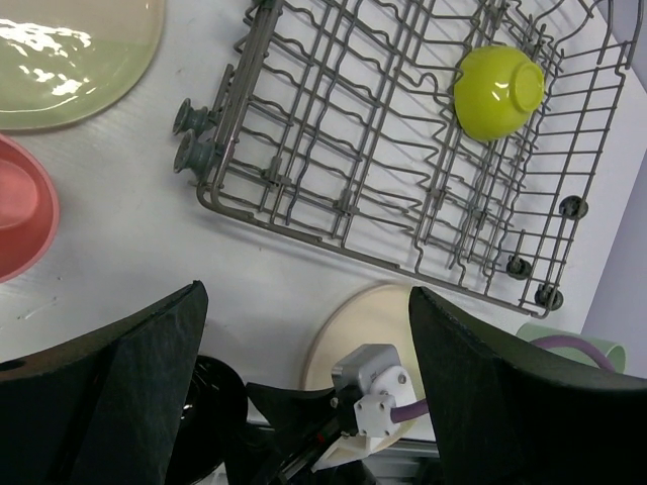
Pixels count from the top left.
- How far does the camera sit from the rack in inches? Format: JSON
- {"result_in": 15.1}
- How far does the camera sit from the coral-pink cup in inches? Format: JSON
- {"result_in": 10.7}
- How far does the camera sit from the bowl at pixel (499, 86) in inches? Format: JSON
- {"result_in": 16.9}
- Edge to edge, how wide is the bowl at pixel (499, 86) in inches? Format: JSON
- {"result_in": 3.9}
